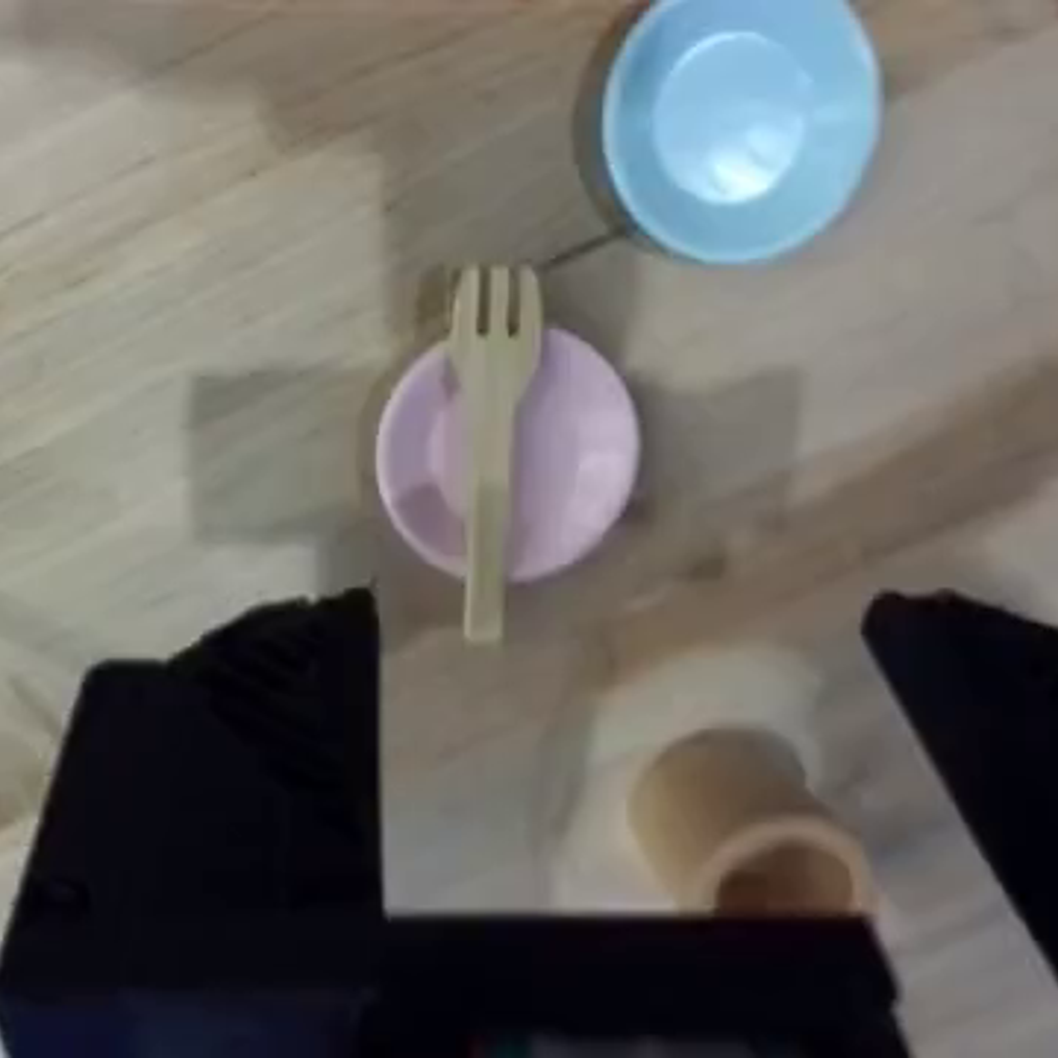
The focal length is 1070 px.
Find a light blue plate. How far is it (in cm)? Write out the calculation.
Position in the image: (742, 119)
Endpoints: (598, 132), (877, 132)
Span in the image = 877 - 598 = 279 px
Physical span ~ 7.9 cm
Depth = focal length * physical span / span in the image = 1070 * 7.9 / 279 = 30.3 cm
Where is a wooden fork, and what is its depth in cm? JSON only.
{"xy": [486, 442], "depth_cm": 31.2}
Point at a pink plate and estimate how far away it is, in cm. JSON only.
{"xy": [571, 468], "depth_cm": 32.7}
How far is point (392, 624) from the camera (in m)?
0.341
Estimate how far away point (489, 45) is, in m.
0.296
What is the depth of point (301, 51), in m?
0.291
